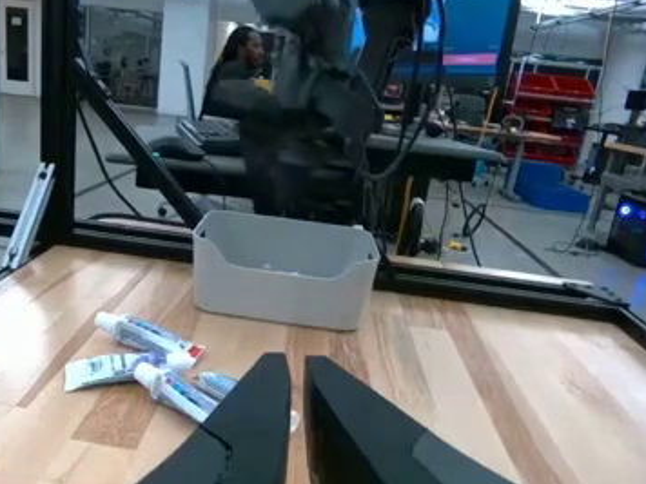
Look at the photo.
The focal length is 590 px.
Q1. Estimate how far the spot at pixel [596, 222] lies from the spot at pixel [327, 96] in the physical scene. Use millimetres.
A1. Around 4385 mm

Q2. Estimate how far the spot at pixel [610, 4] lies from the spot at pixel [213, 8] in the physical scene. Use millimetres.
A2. Around 3065 mm

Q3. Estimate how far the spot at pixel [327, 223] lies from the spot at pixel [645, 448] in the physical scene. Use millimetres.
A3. Around 377 mm

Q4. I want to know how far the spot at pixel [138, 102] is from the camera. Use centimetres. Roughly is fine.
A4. Around 441 cm

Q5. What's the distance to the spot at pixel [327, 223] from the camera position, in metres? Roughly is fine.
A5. Around 0.71 m

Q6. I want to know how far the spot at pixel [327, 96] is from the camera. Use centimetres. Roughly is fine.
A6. Around 59 cm

